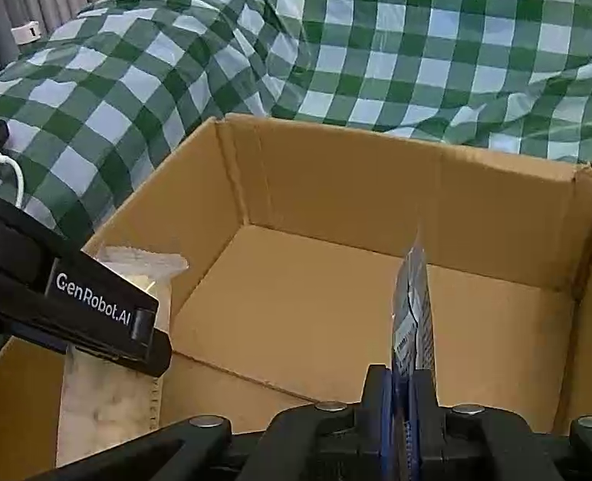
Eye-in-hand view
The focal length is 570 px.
Operator: Estimate the true distance between point x=87, y=91 and point x=464, y=246.
Robot: 33 cm
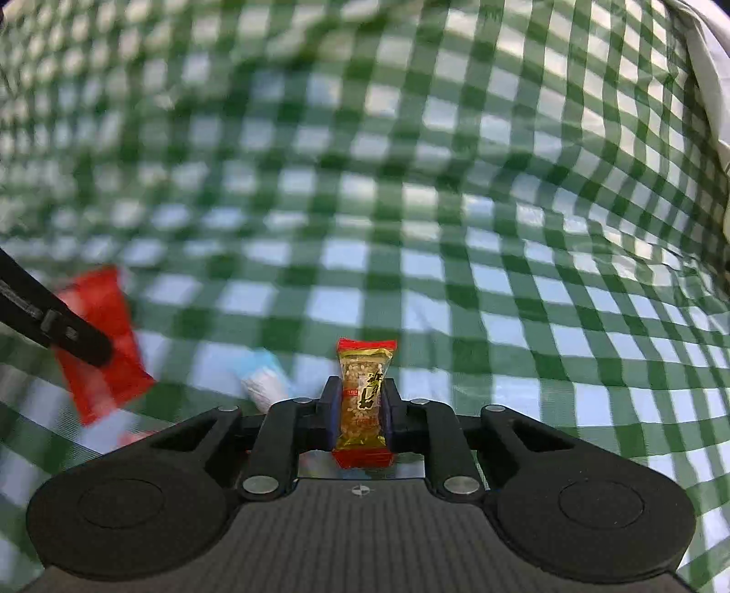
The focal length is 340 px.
Operator: Estimate the true distance between point x=135, y=314 and point x=150, y=265.
Robot: 5 cm
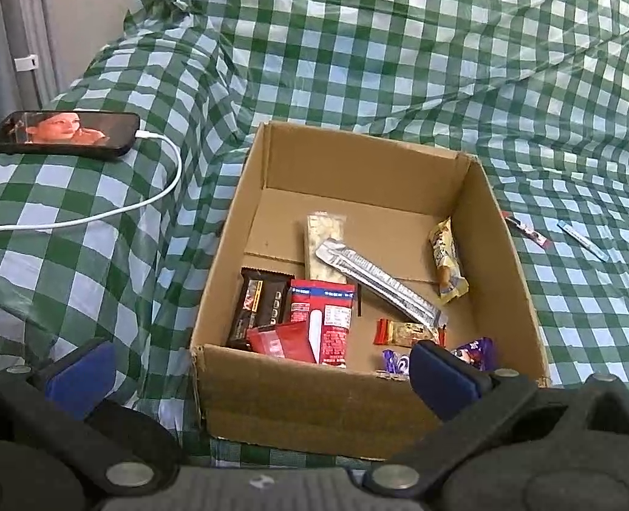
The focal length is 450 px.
Operator: Estimate the true distance between point x=555, y=232 and point x=108, y=101.
Robot: 68 cm
